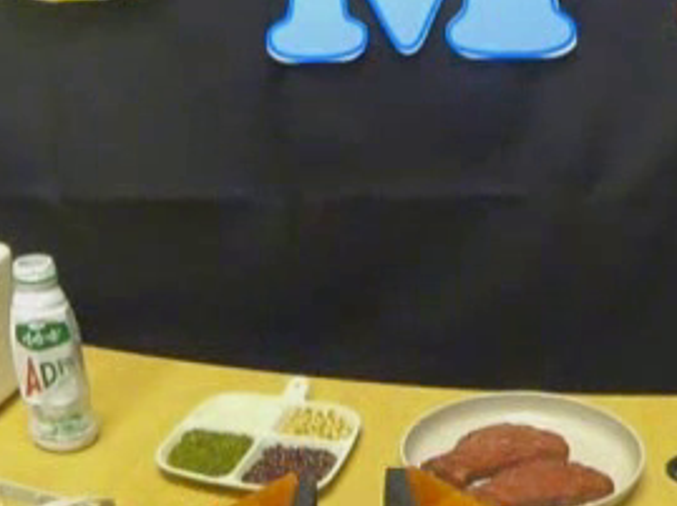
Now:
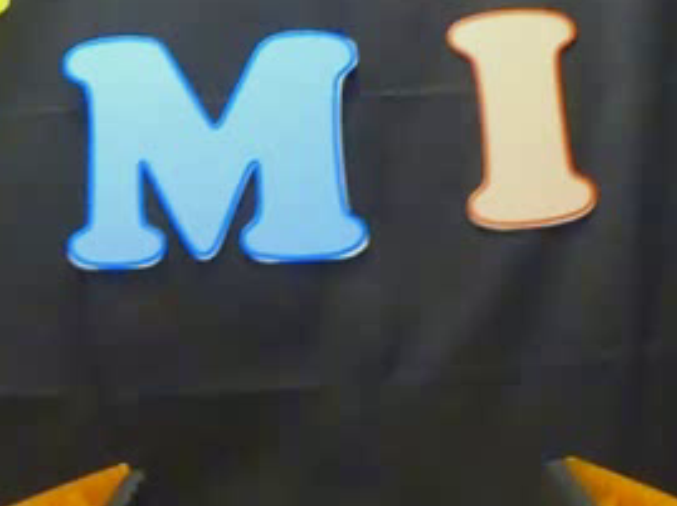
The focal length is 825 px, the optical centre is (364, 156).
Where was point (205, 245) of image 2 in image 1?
[409, 39]
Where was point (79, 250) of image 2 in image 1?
[278, 42]
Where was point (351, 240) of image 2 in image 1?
[559, 39]
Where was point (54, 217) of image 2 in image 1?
[253, 9]
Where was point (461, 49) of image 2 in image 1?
out of view
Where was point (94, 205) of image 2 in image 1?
out of view
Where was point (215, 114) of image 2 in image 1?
out of view
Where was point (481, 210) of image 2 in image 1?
out of view
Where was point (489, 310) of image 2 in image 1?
out of view
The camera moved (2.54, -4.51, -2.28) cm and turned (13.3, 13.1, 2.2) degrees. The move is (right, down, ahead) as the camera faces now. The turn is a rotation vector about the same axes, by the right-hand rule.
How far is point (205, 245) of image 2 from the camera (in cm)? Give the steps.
In image 1: (409, 39)
Lens distortion: too large to triangulate
Depth by eye ≈ 92.5 cm
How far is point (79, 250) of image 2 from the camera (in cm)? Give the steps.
In image 1: (278, 42)
Lens distortion: too large to triangulate
Depth by eye ≈ 90.1 cm
